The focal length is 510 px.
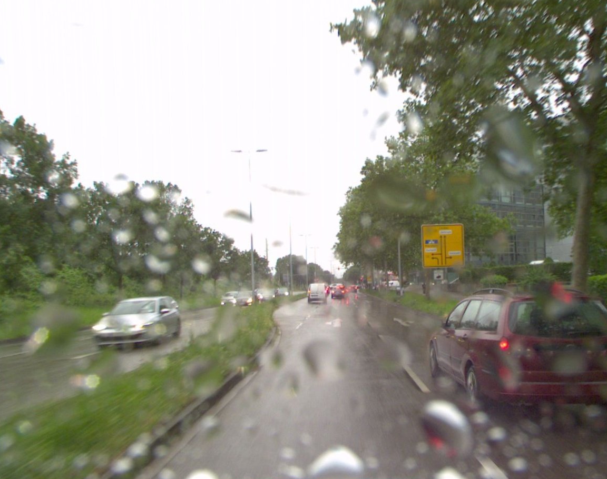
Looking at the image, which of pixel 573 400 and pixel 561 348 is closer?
pixel 573 400

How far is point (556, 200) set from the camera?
53.7 ft

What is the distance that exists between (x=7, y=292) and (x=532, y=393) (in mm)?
29710

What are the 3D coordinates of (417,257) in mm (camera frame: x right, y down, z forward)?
(7283, 1142, 31883)

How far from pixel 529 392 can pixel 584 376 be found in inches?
21.6

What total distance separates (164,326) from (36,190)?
16632 mm

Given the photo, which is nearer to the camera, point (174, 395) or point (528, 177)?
point (174, 395)

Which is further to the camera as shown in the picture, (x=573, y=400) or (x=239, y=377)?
(x=239, y=377)

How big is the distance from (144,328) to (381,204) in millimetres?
25836

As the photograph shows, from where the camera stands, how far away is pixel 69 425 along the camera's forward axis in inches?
167

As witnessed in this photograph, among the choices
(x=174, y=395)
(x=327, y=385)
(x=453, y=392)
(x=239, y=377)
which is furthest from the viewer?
(x=239, y=377)

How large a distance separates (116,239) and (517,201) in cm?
2710

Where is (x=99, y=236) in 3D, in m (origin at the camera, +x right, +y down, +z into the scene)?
(-15.12, -0.14, 39.30)

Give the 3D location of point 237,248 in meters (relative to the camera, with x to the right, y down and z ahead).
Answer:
(-8.47, 1.38, 68.47)

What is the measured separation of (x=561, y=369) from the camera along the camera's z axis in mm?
4769

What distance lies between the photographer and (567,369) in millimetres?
4187

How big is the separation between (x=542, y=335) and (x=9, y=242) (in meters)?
23.3

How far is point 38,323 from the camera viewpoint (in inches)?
976

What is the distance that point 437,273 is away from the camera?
3149 cm

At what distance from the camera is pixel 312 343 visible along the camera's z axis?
13.9 meters

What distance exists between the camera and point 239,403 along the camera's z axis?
22.4 feet

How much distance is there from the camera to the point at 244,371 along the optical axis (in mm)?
9113

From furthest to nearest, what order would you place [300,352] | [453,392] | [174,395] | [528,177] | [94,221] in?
[94,221]
[528,177]
[300,352]
[453,392]
[174,395]
